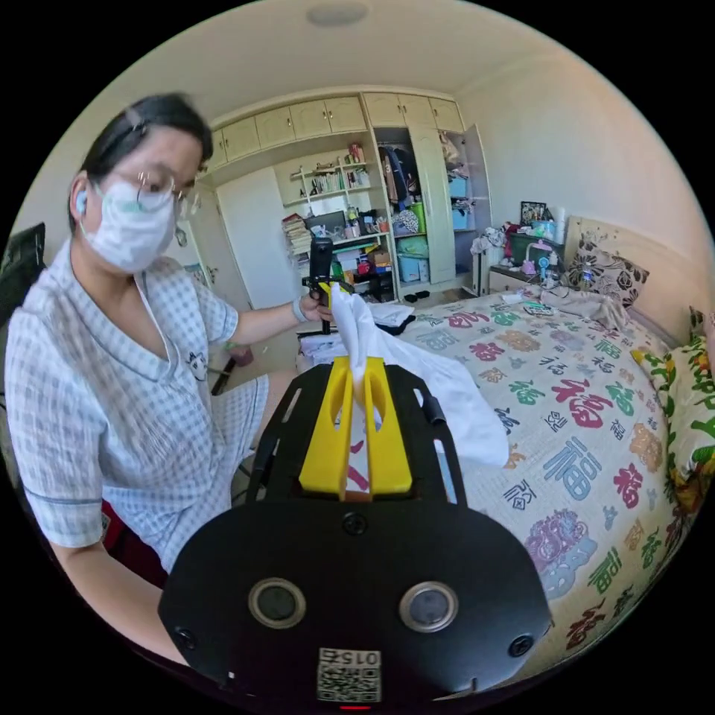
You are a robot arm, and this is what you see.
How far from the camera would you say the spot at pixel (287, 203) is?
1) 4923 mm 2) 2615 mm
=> 2
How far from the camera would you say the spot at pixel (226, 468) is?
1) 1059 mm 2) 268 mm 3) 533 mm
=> 3
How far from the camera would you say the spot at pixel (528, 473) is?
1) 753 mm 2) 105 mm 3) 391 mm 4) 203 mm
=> 3
